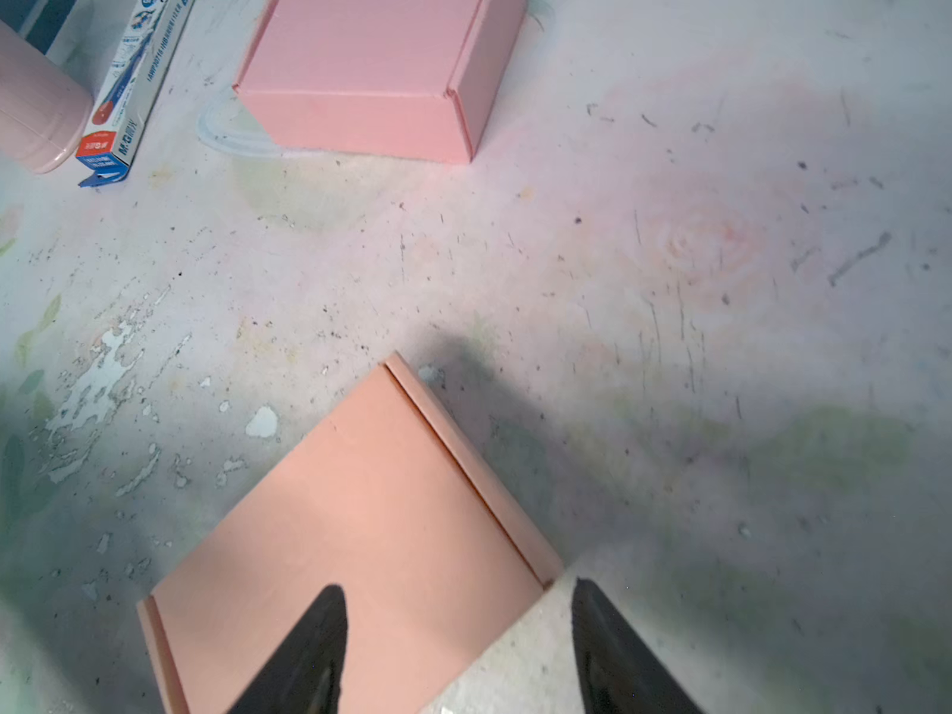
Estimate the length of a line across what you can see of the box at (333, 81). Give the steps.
Real span ≈ 16.0 cm
Endpoints: (236, 81), (500, 81)
Apparent span = 500 − 236 = 264 px
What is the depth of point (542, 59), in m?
0.23
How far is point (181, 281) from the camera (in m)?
0.28
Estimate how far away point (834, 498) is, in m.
0.15
